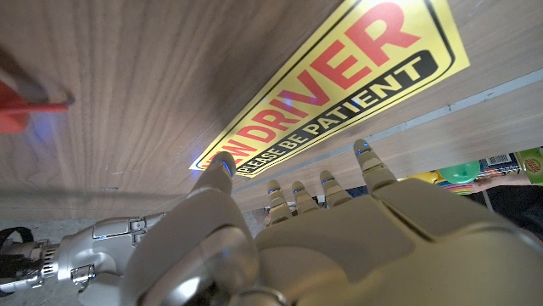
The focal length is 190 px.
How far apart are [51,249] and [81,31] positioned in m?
0.33

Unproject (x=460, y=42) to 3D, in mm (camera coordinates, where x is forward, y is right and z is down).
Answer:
(98, 98, -57)

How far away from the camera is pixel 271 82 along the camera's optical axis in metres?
0.12

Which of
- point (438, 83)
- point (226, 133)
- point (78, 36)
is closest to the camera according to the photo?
point (78, 36)

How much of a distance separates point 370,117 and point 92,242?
38.8 cm

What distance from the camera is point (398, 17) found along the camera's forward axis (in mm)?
84

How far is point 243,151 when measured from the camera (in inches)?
8.15

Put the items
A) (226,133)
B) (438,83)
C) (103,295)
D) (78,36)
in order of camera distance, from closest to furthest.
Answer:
(78,36) → (438,83) → (226,133) → (103,295)

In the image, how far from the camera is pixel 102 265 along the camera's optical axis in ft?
0.91

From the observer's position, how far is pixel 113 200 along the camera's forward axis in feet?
1.27

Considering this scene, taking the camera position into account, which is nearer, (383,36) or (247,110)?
(383,36)

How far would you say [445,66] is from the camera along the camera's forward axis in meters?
0.11

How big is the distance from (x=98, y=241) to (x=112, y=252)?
23 millimetres

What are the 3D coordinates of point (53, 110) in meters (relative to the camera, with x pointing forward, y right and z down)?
(0.120, -0.140, -0.031)

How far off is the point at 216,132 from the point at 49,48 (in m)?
0.10

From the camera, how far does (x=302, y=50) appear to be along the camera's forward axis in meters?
0.10

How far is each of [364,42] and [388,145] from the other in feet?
0.51

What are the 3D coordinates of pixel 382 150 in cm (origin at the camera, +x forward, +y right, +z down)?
(22.9, 13.4, -1.3)

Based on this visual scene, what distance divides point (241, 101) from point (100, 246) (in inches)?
12.34

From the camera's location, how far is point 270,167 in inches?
10.26

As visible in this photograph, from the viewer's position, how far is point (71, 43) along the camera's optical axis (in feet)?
0.28

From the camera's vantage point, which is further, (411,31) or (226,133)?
(226,133)

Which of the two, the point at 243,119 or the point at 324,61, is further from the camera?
the point at 243,119
